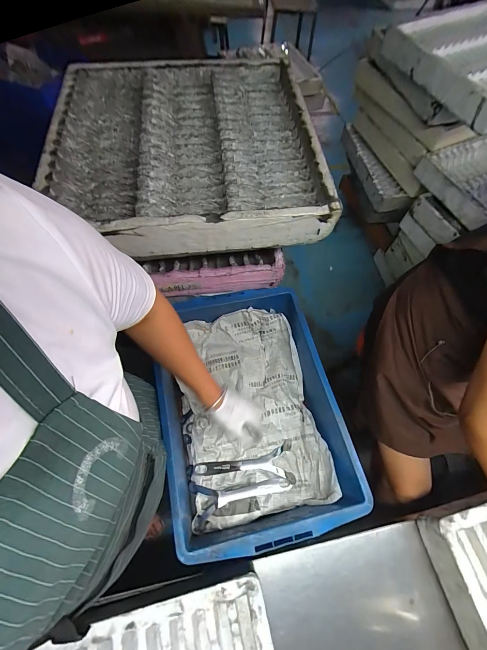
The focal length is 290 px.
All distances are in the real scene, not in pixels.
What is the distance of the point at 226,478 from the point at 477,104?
1.268 m

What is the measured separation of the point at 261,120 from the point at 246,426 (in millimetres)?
677

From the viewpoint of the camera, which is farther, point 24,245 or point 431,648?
point 431,648

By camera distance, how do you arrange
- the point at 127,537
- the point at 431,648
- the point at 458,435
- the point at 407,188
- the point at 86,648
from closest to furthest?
the point at 127,537 < the point at 86,648 < the point at 431,648 < the point at 458,435 < the point at 407,188

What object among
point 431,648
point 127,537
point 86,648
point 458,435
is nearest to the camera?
point 127,537

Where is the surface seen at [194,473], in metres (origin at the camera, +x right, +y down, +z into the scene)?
(-0.107, 0.320, 0.636)

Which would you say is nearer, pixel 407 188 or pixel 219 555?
pixel 219 555

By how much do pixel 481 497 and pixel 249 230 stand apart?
682 millimetres

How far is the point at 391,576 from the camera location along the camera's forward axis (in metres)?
0.552

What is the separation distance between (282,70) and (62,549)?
0.941 m

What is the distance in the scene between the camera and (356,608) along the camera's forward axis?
0.531 m

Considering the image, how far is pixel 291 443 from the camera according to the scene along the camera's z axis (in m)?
0.675

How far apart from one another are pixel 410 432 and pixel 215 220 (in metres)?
0.699

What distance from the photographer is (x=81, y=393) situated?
216 mm

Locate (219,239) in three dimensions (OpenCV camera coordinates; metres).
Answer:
(-0.044, -0.157, 0.539)

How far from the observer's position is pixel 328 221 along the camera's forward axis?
0.535m

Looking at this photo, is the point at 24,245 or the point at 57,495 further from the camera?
the point at 57,495

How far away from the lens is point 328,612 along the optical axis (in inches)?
20.56

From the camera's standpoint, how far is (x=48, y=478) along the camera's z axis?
20.4cm

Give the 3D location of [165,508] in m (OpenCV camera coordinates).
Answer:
(-0.286, 0.670, 1.075)

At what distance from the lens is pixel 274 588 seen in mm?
540

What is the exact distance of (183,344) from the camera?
461mm

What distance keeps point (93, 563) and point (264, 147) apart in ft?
2.403
